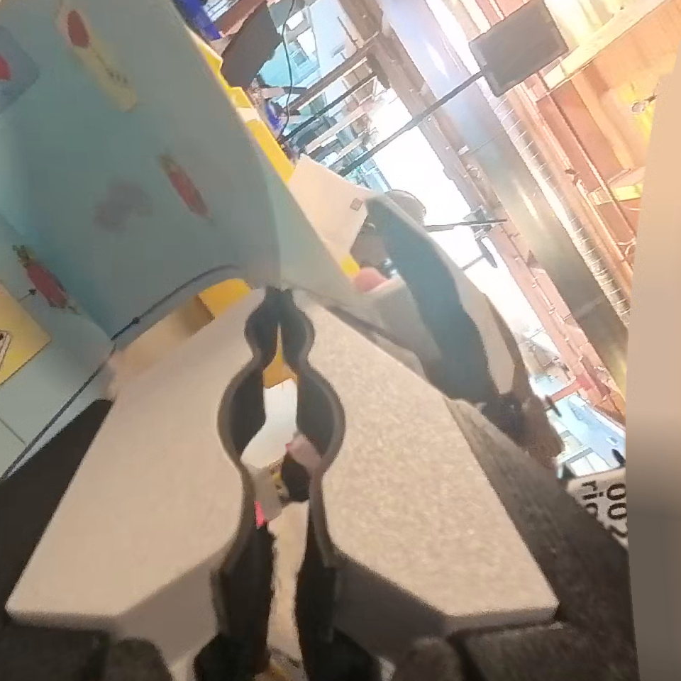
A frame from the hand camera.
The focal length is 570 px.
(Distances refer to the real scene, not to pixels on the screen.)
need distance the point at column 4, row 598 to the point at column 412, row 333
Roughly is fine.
0.17 m

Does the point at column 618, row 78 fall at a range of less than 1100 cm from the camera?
Yes

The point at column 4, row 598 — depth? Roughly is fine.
0.06 m

